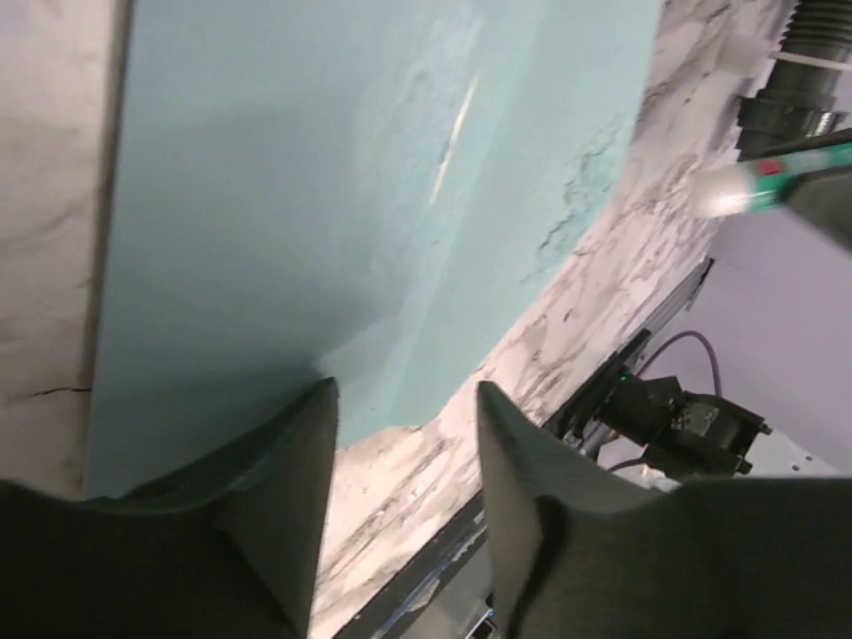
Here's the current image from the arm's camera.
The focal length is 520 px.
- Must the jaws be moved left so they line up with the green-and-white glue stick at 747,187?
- nope
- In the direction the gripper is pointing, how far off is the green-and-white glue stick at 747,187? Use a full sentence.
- Only counting the approach direction, the green-and-white glue stick at 747,187 is forward of the fingertip plane by 79 mm.
